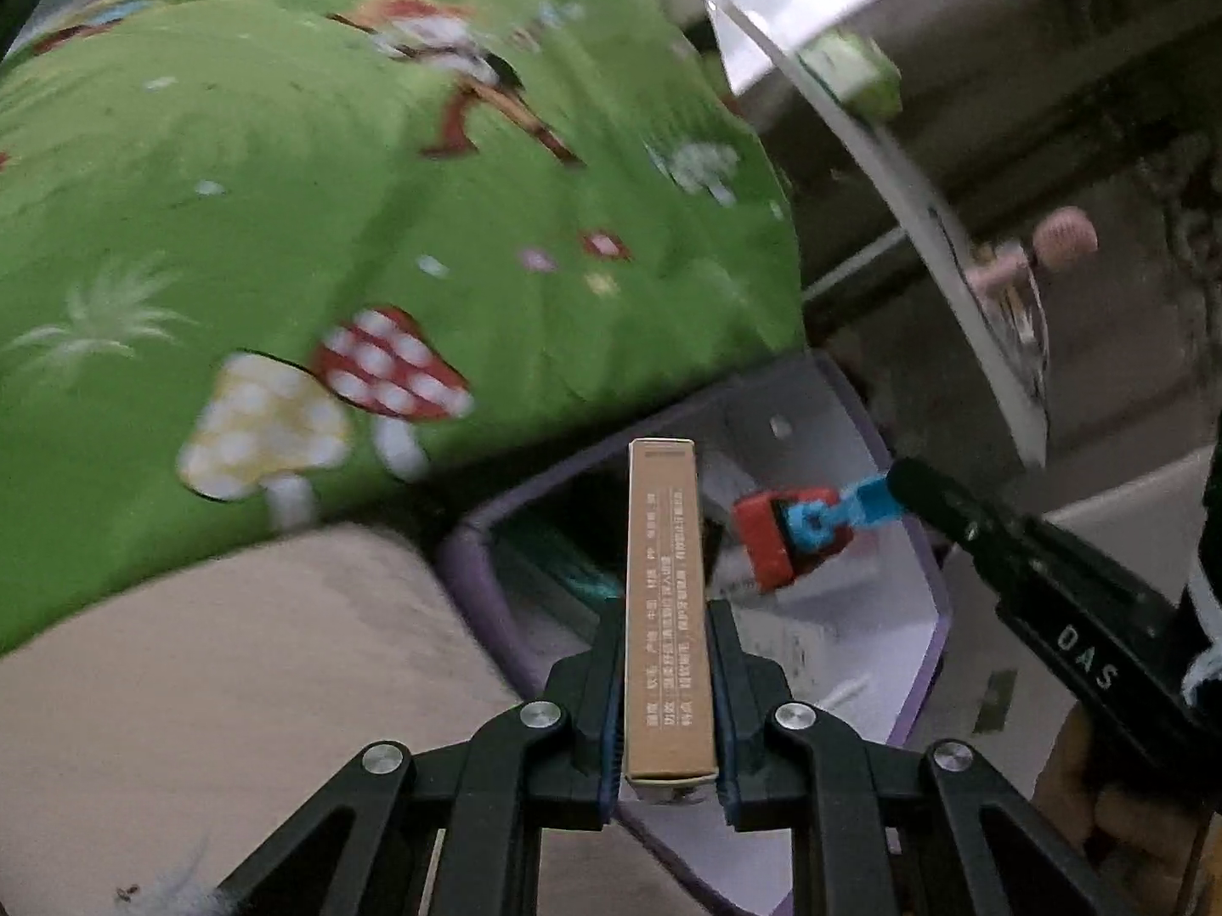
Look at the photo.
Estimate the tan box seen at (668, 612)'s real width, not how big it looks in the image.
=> 0.6 in
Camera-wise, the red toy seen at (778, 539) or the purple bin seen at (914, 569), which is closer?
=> the red toy
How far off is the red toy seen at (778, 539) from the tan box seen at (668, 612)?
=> 3.7 in
